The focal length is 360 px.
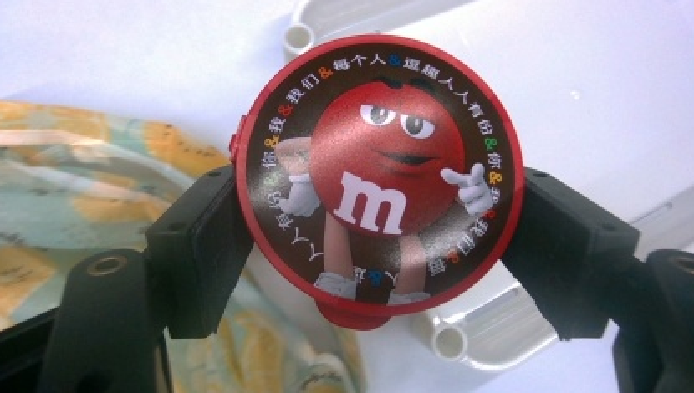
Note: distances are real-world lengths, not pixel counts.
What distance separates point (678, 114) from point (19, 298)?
0.379 m

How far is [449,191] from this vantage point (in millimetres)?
90

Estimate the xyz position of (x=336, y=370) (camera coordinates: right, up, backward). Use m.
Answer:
(-0.004, -0.076, -0.158)

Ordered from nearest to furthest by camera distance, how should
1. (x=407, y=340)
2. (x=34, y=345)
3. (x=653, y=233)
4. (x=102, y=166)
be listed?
(x=34, y=345) → (x=102, y=166) → (x=407, y=340) → (x=653, y=233)

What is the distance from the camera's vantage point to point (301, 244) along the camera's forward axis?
88 mm

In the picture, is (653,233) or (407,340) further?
(653,233)

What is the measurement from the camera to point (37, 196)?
13.6cm

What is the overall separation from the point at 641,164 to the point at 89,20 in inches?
13.78

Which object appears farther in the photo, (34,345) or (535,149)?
(535,149)

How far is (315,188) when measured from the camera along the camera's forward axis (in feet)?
0.294

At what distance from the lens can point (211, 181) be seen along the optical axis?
0.093 m

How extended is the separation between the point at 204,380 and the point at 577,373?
0.657ft

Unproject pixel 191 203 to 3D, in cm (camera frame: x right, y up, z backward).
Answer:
(-3.5, -0.2, -8.2)

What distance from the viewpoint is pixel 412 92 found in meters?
0.094

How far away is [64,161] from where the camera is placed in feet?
0.552

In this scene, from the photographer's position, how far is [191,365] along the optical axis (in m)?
0.158

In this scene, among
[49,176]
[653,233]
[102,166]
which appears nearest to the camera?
[49,176]

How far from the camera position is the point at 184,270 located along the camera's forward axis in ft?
0.235

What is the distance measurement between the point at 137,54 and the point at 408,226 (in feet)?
0.677

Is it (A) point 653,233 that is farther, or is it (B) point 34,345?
(A) point 653,233

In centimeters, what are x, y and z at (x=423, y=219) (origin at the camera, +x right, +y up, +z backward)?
(1.9, -0.6, -8.9)

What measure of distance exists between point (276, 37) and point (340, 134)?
16.1cm

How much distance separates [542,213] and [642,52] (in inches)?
9.66
